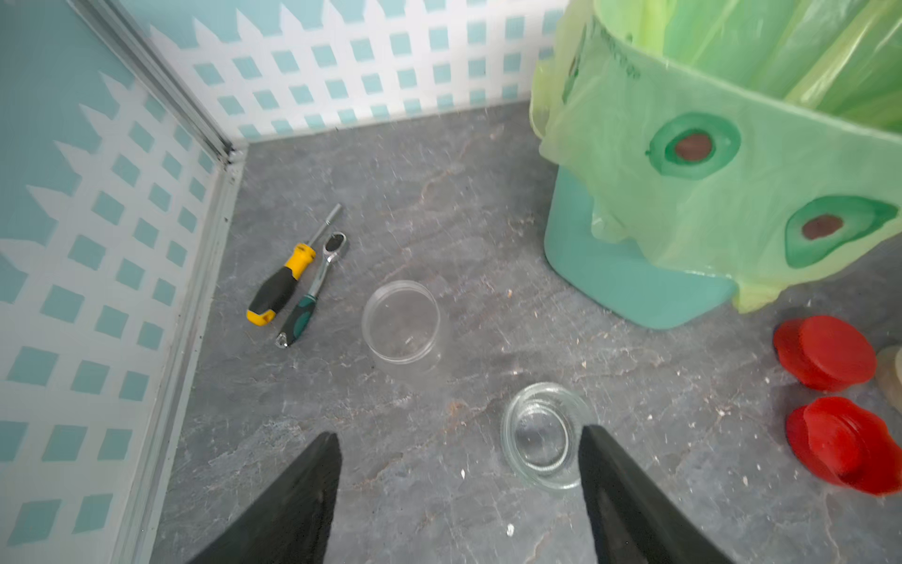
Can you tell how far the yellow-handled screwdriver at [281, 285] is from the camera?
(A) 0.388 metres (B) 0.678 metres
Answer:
(A)
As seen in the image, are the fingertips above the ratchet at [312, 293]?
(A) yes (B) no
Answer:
(B)
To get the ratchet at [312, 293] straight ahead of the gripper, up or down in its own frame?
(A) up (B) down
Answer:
(B)
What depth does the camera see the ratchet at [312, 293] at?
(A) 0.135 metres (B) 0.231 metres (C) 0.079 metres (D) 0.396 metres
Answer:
(D)
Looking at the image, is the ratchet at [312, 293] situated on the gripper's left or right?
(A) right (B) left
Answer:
(B)
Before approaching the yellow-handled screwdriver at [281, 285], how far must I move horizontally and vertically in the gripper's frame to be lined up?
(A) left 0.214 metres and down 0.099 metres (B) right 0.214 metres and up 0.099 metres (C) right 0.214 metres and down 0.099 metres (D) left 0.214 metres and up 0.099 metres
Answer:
(A)
